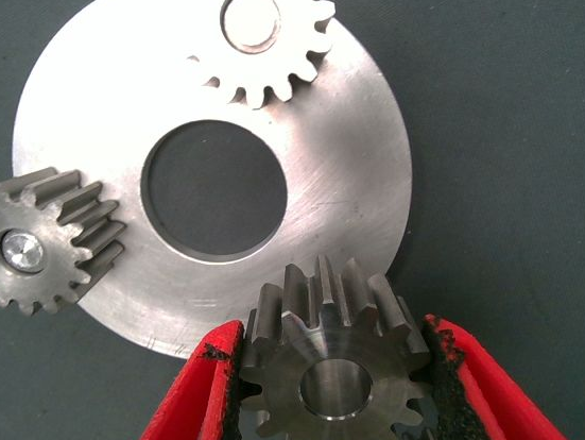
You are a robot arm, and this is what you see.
Q: How far is the smaller gear @ 331,371 from me, looking through this camera?
A: 8.9 cm.
Q: What distance is the round plate @ 368,164 from the camera at?
A: 13.9 cm.
Q: How far away from the viewer does the spot at 566,88 sit?
A: 13.9 cm.
Q: How far away from the viewer does the spot at 65,77 sit?
A: 13.1 cm.
Q: Range to the spot at 126,267?
A: 14.7 cm.
Q: In this picture, how far from the camera is the spot at 462,221?
A: 15.1 cm.
Q: Compute the depth of the spot at 453,235 in camera coordinates.
A: 15.2 cm.
